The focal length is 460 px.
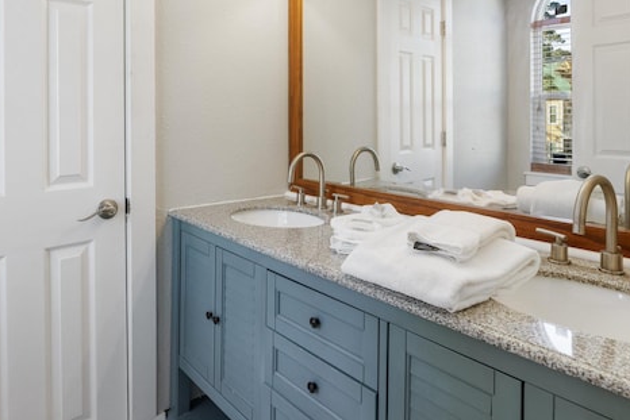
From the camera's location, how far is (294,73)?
2059mm

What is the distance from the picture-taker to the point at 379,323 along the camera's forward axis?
3.35 feet

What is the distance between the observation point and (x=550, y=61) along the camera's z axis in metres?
1.29

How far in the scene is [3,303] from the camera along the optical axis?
54.6 inches

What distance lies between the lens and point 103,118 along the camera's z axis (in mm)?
1524

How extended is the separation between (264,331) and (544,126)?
3.28 feet

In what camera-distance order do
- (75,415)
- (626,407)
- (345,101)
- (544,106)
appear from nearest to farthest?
(626,407), (544,106), (75,415), (345,101)

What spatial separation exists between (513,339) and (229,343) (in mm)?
976

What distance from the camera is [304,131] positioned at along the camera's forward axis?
2.07 m

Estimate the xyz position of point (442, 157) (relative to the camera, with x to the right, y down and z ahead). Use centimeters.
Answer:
(43, -18, 158)

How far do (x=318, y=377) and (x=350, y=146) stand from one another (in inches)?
39.6

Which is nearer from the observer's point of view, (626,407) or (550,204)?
(626,407)

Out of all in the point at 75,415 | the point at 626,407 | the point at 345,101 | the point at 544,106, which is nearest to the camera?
the point at 626,407

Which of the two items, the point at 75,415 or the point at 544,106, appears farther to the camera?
the point at 75,415

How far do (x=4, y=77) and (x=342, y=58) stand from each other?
124 cm

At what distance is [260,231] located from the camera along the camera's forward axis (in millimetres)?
1494

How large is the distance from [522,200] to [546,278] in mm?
335

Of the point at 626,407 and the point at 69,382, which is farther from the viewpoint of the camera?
the point at 69,382

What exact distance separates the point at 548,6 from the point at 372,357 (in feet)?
3.52

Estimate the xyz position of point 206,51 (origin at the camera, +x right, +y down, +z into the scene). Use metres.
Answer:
(-0.44, -0.64, 1.79)

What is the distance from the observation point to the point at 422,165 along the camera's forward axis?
65.0 inches

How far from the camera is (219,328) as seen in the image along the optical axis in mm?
1558

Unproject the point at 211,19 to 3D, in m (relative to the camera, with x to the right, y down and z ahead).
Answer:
(-0.42, -0.78, 1.80)
